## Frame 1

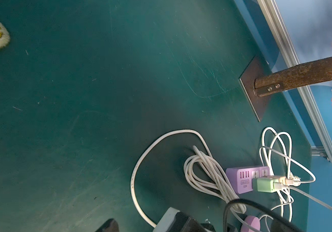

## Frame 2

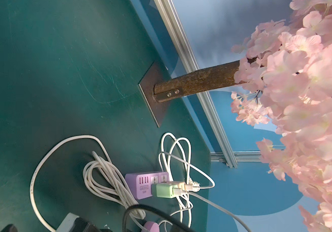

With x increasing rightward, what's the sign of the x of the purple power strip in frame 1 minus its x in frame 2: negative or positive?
positive
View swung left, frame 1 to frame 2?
no
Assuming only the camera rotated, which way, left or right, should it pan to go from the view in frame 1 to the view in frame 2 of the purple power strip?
right
